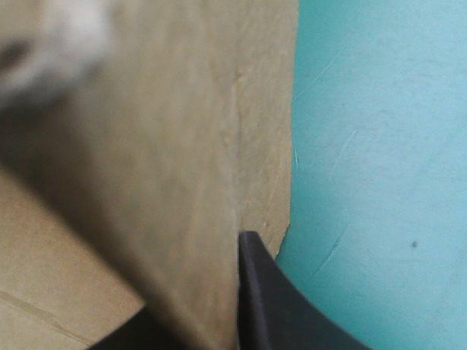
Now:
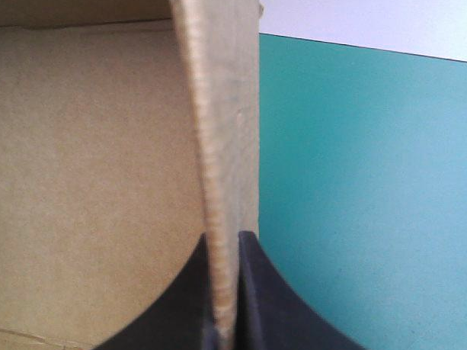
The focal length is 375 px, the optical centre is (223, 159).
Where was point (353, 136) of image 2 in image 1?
out of view
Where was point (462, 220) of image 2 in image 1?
out of view
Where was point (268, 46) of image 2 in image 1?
out of view
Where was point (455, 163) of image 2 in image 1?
out of view
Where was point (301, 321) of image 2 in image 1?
on the gripper
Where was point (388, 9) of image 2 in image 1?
out of view
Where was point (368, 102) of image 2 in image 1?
out of view
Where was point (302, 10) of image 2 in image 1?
out of view
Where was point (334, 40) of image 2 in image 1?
out of view
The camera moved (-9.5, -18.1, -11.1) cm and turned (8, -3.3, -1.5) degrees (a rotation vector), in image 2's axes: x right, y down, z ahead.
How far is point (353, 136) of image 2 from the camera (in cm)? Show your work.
In image 1: out of view, so can't triangulate
Depth ≈ 45.7 cm
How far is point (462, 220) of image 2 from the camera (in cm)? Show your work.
In image 1: out of view, so can't triangulate
Depth ≈ 37.5 cm
